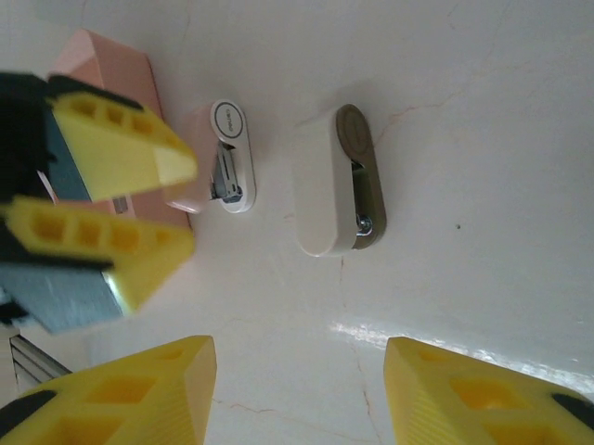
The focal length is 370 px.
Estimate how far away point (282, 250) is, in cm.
21.8
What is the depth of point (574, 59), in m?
0.12
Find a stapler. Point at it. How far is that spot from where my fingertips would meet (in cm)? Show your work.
Where the fingertips would meet: pixel (300, 352), depth ≈ 9.4 cm
Stapler: pixel (337, 187), depth ≈ 14.8 cm
Forward = object depth − fingertip depth = 14.8 − 9.4 = 5.4 cm
Right of the fingertips ≈ 1.6 cm
Down from the fingertips ≈ -4.8 cm
Straight-line distance = √(forward² + right² + down²) = √(5.4² + 1.6² + (-4.8)²) = 7.4 cm
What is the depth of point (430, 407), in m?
0.06
